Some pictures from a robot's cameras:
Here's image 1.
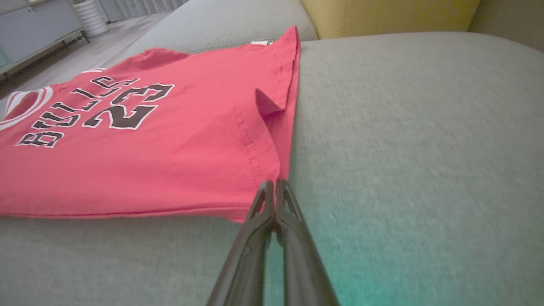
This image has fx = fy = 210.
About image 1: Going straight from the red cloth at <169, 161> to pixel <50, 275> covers 10.5 cm.
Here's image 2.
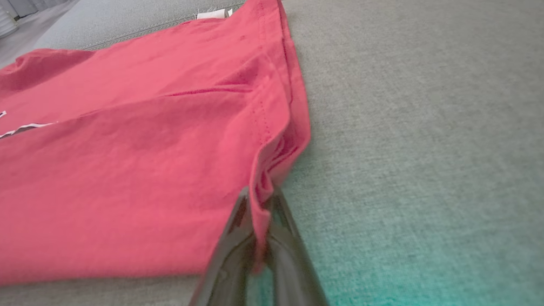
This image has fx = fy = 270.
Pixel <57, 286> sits 9.0 cm from the camera.
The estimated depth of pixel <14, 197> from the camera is 11.0 cm.
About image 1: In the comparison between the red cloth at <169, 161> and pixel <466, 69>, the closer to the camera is the red cloth at <169, 161>.
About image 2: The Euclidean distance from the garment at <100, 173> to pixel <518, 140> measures 17.2 cm.
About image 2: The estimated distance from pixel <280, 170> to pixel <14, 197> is 12.0 cm.
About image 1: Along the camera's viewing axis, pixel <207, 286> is 11.4 cm out.
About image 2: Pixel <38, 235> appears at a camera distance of 9.6 cm.
